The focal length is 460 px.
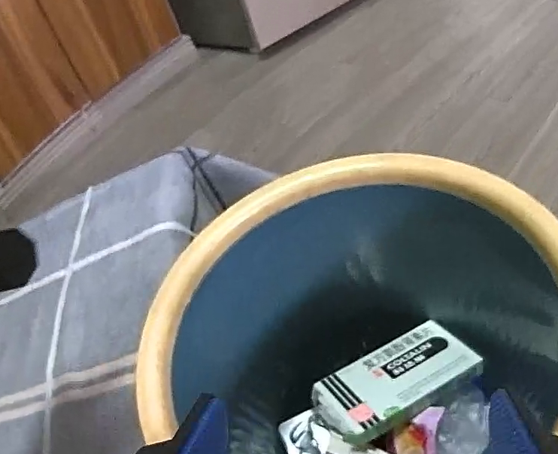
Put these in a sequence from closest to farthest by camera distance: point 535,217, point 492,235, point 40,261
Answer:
point 535,217 < point 492,235 < point 40,261

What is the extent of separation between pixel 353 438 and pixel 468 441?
109 millimetres

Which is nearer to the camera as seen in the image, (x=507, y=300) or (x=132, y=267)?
(x=507, y=300)

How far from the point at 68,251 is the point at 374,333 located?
30.5 cm

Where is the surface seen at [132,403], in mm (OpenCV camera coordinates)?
(-99, 111, 277)

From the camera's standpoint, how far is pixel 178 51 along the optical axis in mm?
1162

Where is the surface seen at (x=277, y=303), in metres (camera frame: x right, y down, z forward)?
(-0.001, 0.060, 0.362)

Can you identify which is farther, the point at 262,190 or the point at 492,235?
the point at 262,190

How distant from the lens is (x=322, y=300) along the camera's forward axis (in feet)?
1.263

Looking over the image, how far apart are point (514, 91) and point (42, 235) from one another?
0.781 metres

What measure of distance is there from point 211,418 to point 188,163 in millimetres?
387

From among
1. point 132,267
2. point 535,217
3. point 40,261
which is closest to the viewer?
point 535,217

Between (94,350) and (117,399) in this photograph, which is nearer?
(117,399)

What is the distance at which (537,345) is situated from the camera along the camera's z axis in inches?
10.34

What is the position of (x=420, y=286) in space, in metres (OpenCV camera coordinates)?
(0.117, 0.049, 0.369)

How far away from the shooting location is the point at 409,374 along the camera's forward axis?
352mm

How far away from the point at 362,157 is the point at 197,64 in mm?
984

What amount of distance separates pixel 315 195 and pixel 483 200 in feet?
0.372

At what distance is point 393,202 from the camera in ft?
1.038

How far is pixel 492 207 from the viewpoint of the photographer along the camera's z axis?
0.261m

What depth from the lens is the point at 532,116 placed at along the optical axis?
687 millimetres

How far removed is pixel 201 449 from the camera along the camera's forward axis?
93 mm

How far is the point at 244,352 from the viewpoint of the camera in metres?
0.347
